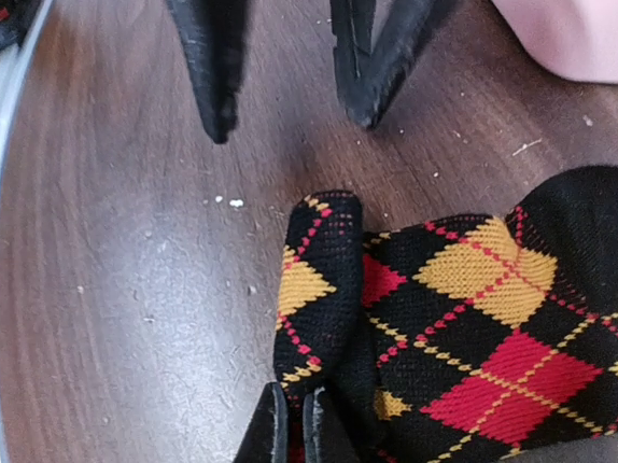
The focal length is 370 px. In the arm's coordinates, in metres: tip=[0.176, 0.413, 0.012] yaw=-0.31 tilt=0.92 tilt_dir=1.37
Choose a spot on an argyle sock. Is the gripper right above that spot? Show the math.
Argyle sock: at (463, 338)
Going straight down, the gripper lands at: (299, 397)
Gap right in the image ≈ 0.047 m
Gap up in the image ≈ 0.012 m
Image right, in the arm's axes = (cos(yaw), sin(yaw)) = (cos(-0.31), sin(-0.31)) = (0.952, -0.305)
Image up, in the arm's axes = (-sin(yaw), cos(yaw)) = (0.305, 0.952)
Move = gap right · image right + gap up · image up = 0.047 · (0.952, -0.305) + 0.012 · (0.305, 0.952) = (0.048, -0.003) m
New position = tip + move = (0.176, 0.413) + (0.048, -0.003) = (0.224, 0.410) m
Distance to move = √(0.048² + (-0.003)²) = 0.048 m
Lined up (within 0.02 m)? 0.048 ≥ 0.02, so no
